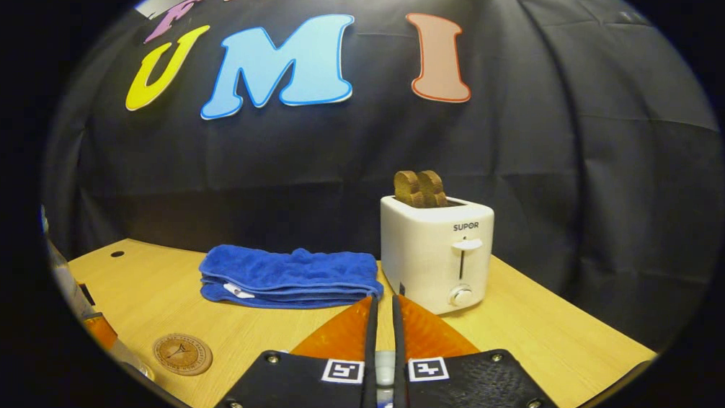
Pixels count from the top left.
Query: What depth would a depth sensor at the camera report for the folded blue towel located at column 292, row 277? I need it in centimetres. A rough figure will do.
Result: 35 cm
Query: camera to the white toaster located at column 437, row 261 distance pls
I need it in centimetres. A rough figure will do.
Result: 25 cm
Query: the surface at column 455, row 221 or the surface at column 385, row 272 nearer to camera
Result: the surface at column 455, row 221
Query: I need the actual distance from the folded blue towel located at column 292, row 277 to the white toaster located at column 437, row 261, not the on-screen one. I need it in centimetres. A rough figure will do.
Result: 23 cm
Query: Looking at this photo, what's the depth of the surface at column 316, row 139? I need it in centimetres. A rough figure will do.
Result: 43 cm
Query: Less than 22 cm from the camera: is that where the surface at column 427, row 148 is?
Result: no
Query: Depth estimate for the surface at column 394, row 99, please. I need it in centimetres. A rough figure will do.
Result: 44 cm
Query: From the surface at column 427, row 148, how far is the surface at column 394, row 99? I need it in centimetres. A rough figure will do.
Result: 14 cm
